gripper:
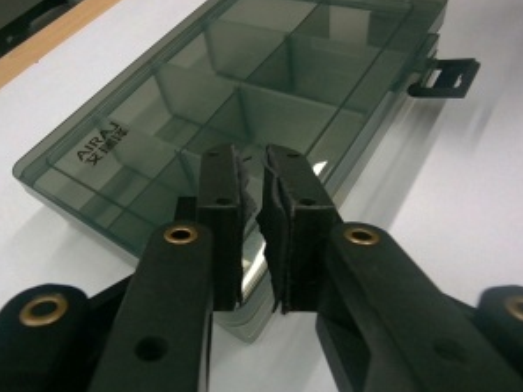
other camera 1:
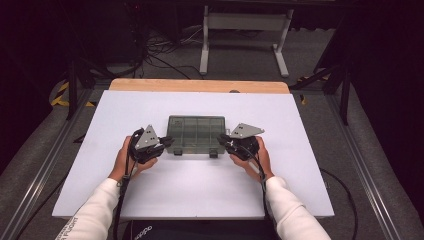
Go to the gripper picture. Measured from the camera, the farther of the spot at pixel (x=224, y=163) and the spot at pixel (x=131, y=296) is the spot at pixel (x=224, y=163).
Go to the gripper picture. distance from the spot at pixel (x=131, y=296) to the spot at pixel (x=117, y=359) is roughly 1.2 cm
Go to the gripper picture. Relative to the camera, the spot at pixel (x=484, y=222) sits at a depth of 17.6 cm.
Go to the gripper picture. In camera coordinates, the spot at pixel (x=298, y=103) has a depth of 17.6 cm.
